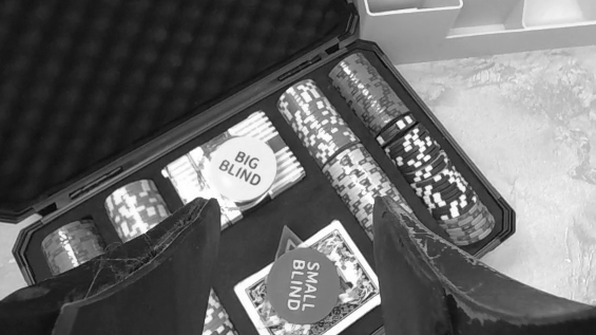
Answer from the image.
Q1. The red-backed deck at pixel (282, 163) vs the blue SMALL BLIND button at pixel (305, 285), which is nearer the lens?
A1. the blue SMALL BLIND button

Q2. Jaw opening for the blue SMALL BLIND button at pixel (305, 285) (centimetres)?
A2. 5.0 cm

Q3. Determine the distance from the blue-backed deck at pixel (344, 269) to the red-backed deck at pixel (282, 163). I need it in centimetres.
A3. 9.1 cm

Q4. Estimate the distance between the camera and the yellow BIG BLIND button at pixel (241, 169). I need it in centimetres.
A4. 33.4 cm

